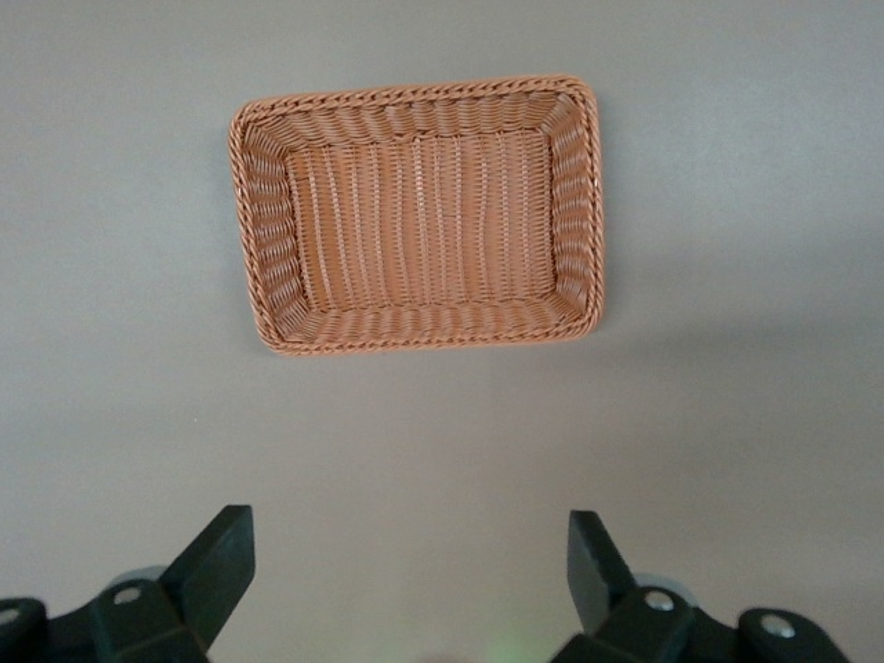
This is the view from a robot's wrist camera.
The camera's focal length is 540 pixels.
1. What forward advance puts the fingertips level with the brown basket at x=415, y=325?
Close to 39.2 cm.
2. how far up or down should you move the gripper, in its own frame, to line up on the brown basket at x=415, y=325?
It's 4.0 cm up.
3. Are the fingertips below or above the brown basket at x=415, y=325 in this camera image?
The fingertips appear below the brown basket at x=415, y=325 in the camera image.
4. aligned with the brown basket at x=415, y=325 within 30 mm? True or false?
False.
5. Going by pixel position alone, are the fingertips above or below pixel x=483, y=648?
The fingertips appear above pixel x=483, y=648 in the image.
